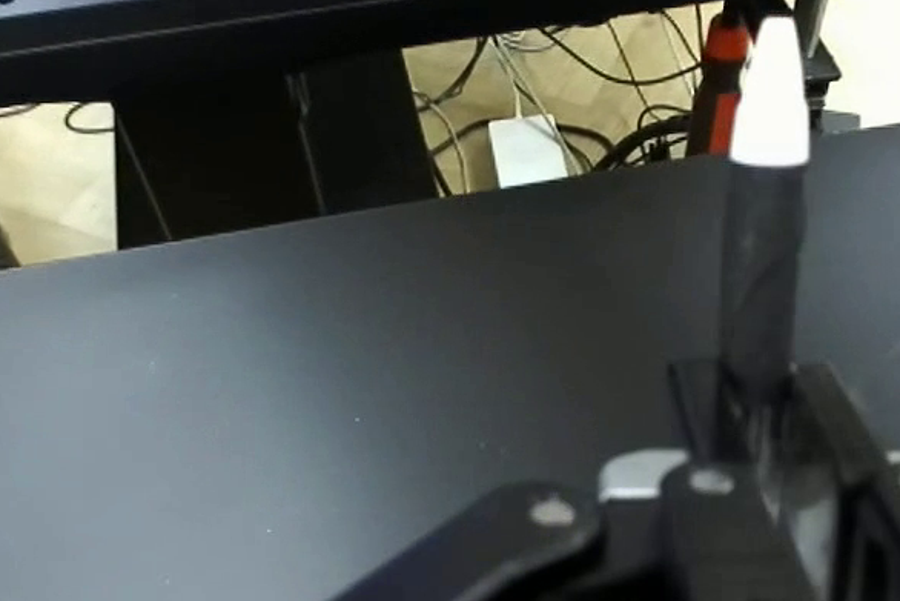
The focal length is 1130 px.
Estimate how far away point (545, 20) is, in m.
0.454
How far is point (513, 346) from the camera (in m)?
0.392
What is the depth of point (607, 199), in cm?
43.4
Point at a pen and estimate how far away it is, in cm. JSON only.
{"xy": [771, 116], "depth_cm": 15.8}
